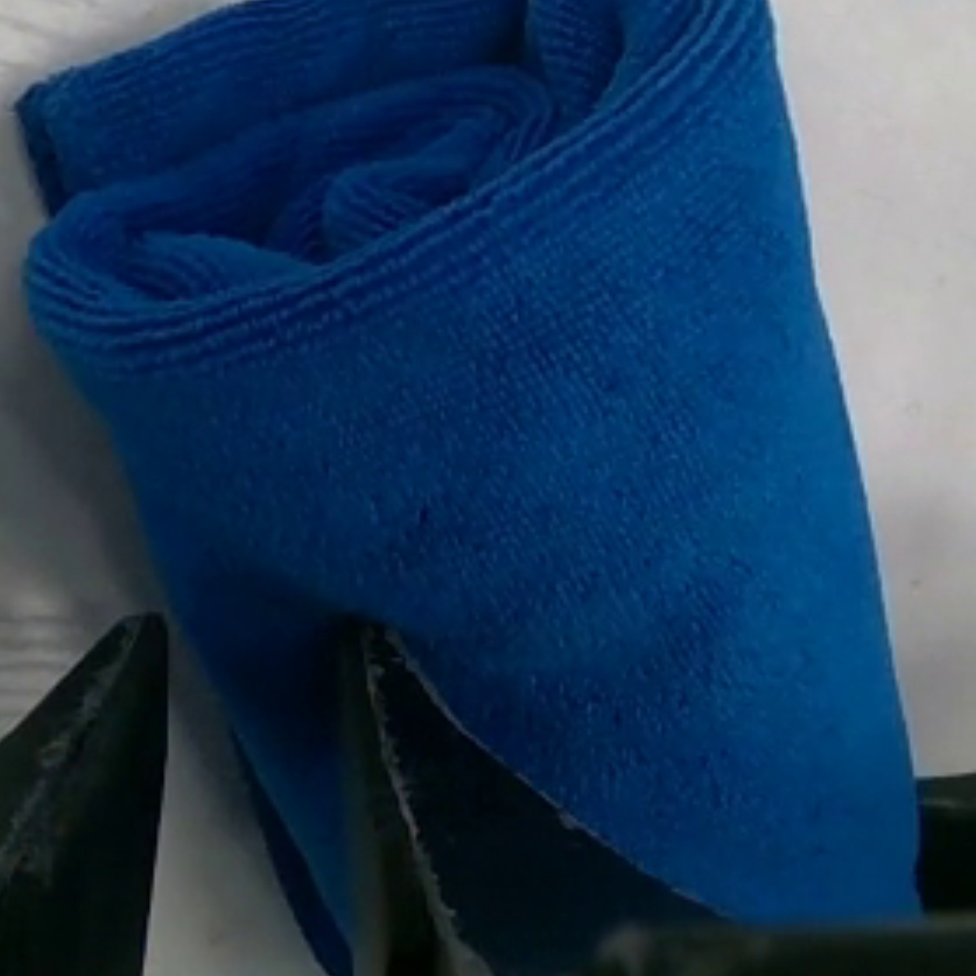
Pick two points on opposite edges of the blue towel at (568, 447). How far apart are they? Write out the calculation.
Actual span: about 7.4 cm
Endpoints: (148, 530), (841, 394)
Apparent span = sqrt((841 - 148)^2 + (530 - 394)^2) = 706 px
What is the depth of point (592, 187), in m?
0.121
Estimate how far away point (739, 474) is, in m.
0.138
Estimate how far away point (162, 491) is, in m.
0.139
